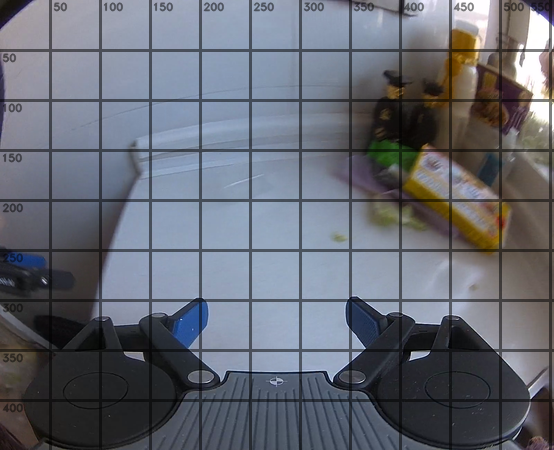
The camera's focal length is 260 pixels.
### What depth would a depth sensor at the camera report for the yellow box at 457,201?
About 25.5 cm

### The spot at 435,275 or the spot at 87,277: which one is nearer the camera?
The spot at 435,275

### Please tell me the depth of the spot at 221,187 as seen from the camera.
About 35.1 cm

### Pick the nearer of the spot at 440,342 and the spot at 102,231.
The spot at 440,342

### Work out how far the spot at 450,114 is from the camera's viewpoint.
About 28.9 cm

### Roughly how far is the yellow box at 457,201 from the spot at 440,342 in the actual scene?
About 25.9 cm

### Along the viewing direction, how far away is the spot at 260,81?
About 29.8 cm

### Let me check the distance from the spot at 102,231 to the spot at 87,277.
About 19.2 cm

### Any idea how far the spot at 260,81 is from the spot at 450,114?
About 28.1 cm

